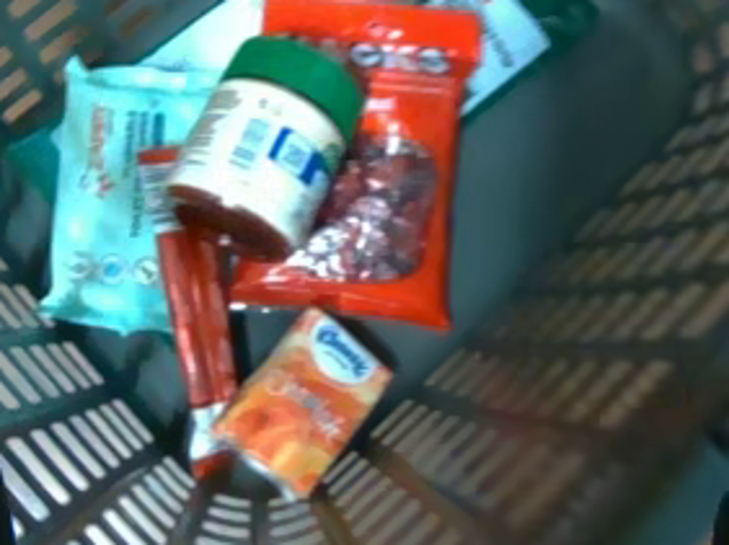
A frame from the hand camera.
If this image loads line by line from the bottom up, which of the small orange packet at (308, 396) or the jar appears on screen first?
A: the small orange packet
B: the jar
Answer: A
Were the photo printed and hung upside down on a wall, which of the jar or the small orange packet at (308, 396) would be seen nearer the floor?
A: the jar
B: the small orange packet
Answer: A
